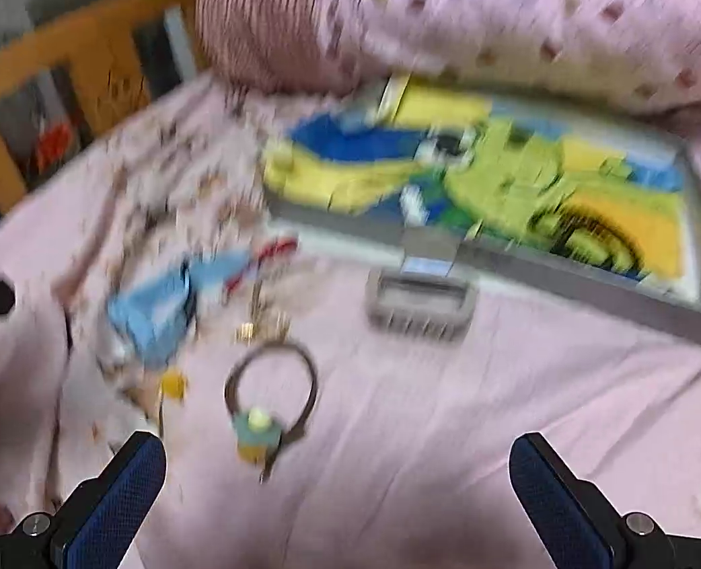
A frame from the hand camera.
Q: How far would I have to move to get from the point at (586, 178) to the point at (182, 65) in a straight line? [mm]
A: 1566
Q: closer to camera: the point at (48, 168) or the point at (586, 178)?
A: point at (586, 178)
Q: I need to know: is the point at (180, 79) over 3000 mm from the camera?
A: no
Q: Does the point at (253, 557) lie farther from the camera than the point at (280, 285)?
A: no
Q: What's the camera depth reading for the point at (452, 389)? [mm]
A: 203
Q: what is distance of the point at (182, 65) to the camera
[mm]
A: 1374
